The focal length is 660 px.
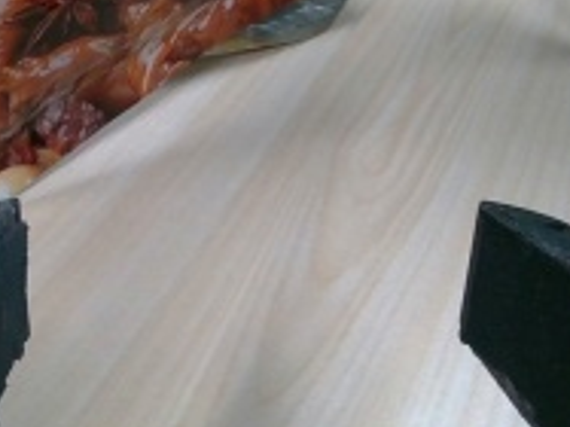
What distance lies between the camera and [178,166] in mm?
220

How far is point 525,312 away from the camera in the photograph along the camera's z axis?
0.305 ft

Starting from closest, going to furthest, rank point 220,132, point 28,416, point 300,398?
point 28,416, point 300,398, point 220,132

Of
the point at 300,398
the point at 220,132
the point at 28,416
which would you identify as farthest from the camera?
the point at 220,132

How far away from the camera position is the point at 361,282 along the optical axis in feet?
0.68

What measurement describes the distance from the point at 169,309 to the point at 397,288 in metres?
0.07

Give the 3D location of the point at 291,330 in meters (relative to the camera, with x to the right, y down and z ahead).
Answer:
(0.001, 0.033, 0.191)

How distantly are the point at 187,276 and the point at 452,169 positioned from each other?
109 mm

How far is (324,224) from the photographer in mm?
218

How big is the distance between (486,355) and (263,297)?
100 mm

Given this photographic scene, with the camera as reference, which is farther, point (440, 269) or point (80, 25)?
point (440, 269)

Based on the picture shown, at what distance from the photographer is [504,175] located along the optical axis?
0.25 meters

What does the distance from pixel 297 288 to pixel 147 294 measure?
0.04m

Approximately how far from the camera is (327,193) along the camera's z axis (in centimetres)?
22.7

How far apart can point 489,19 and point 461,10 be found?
13 millimetres

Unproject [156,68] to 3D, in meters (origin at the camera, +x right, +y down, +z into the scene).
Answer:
(-0.042, -0.048, 0.213)

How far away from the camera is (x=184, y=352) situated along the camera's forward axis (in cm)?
17.9

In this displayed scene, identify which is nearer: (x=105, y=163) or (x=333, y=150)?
(x=105, y=163)

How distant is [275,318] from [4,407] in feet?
0.25

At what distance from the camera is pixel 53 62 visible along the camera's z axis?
0.609 feet

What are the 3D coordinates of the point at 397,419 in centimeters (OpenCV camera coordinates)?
(2.9, 5.4, 18.2)

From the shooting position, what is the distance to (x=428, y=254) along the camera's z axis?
22.0 cm

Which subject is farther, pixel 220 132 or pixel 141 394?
pixel 220 132
